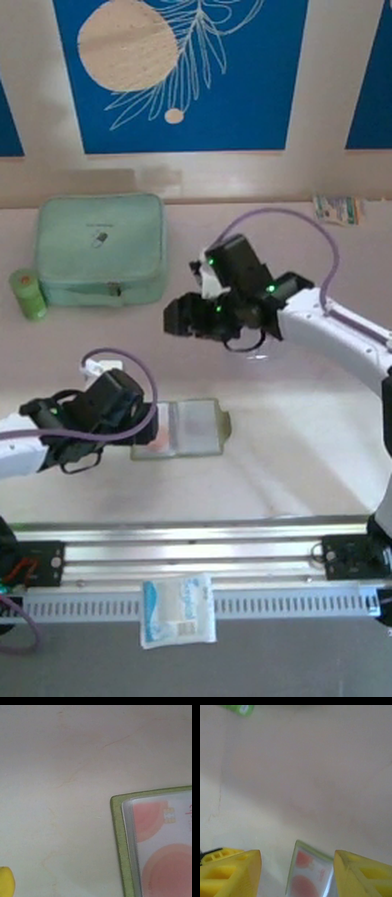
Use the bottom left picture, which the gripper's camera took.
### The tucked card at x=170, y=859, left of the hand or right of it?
right

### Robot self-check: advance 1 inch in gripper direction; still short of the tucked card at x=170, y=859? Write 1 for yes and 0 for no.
1

